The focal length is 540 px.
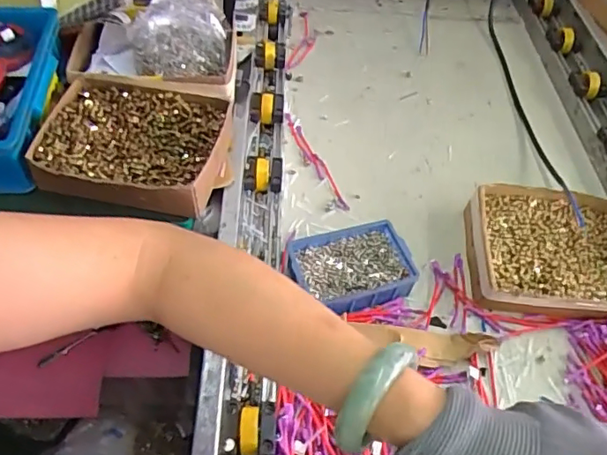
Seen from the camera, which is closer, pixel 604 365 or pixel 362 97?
pixel 604 365

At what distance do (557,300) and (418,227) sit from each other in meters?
0.205

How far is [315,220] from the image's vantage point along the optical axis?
78.8 centimetres

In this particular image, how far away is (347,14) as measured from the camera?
116.5 centimetres

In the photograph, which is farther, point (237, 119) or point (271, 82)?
point (271, 82)

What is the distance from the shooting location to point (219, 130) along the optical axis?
712mm

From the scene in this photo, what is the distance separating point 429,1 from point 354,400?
109.5 centimetres

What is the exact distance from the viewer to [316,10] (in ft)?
3.900

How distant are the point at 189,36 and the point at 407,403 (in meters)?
0.679

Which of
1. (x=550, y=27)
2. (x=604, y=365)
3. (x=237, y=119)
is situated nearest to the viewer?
(x=604, y=365)

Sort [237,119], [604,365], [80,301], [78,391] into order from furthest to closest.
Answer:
[78,391] → [237,119] → [604,365] → [80,301]

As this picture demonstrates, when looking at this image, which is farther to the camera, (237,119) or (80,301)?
(237,119)

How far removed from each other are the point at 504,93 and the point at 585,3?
0.252 metres

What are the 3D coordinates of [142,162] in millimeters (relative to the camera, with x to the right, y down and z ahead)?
(-200, -81, 678)

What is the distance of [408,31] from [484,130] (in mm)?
320

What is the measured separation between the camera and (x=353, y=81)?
1.011m

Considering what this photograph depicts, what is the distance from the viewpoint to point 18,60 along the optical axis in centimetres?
74.4

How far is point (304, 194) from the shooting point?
0.815 metres

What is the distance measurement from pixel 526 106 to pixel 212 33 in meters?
0.617

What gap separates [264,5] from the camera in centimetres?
107.2

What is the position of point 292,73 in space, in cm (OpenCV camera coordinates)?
(-2.1, -28.9, 102.2)

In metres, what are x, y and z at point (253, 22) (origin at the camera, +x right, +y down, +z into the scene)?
(-0.089, -0.367, 0.975)

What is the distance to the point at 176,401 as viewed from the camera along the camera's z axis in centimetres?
115.9
